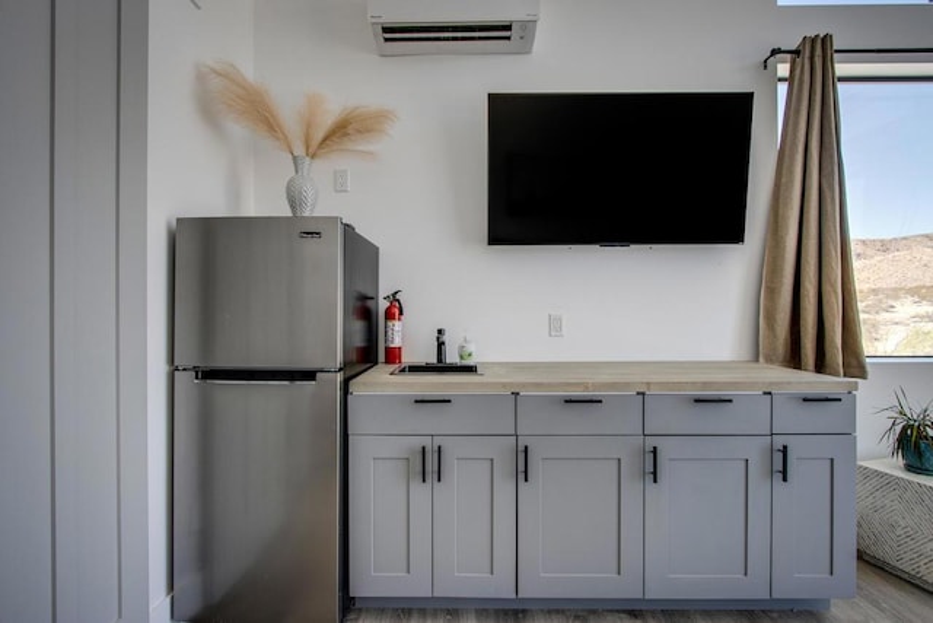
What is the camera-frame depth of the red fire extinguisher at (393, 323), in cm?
220.7
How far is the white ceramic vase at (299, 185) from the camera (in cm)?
191.7
